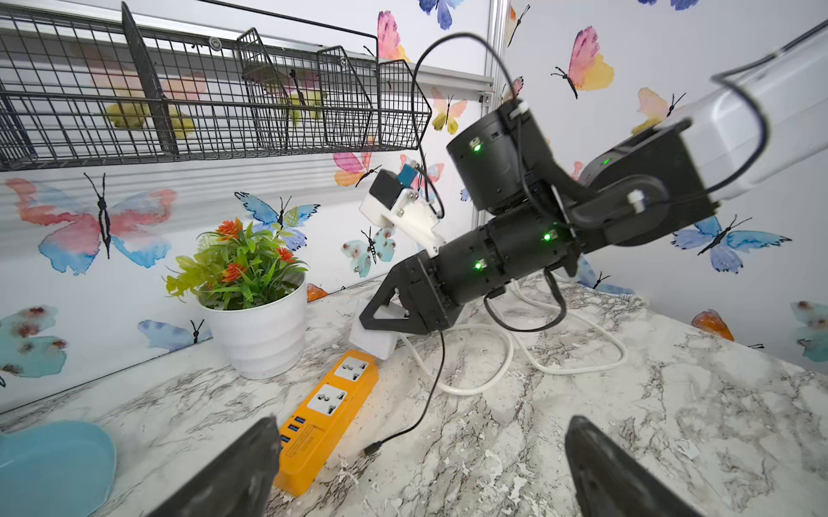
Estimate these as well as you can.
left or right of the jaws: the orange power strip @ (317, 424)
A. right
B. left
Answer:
B
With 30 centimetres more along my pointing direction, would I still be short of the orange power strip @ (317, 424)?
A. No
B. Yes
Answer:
A
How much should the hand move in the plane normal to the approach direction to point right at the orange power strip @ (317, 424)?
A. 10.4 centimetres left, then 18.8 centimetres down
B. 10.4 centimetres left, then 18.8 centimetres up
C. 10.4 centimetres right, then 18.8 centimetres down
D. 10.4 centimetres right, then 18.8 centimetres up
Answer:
A
